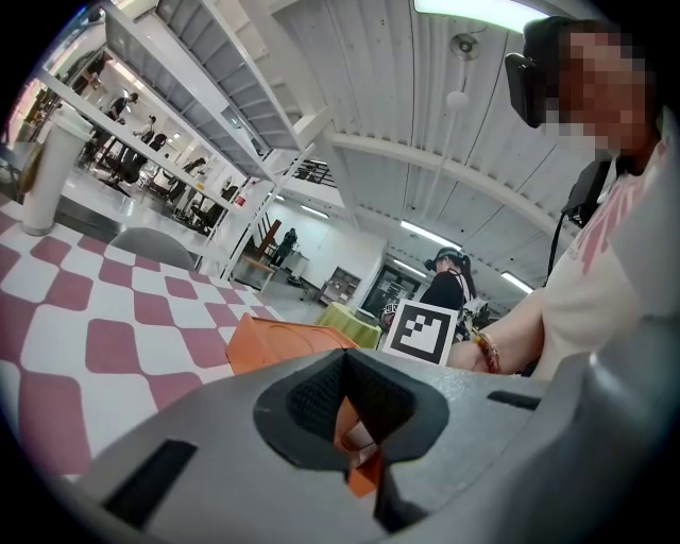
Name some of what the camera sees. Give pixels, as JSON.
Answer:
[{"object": "staircase", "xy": [244, 97]}]

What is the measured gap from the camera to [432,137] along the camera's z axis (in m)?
1.44

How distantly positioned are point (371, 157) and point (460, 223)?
6.461 feet

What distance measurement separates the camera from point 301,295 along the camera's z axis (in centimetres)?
398.5

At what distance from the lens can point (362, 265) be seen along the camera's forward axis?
14.546 feet

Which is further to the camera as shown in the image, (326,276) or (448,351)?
(326,276)

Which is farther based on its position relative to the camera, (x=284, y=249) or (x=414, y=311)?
(x=284, y=249)

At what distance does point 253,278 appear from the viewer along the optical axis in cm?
169.1

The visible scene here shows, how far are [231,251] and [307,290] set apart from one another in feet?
9.21

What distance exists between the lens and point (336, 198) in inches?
164.48

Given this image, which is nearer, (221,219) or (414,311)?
(414,311)

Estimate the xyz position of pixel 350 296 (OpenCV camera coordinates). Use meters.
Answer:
(0.210, 0.725, 4.424)

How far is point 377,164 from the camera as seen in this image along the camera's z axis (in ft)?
7.82

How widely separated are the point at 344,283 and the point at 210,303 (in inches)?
167.90

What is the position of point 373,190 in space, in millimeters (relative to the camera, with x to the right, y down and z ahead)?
(655, -1707, 3172)

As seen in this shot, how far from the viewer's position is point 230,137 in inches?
33.20

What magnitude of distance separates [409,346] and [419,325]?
24 mm

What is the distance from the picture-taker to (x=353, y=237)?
462.2cm
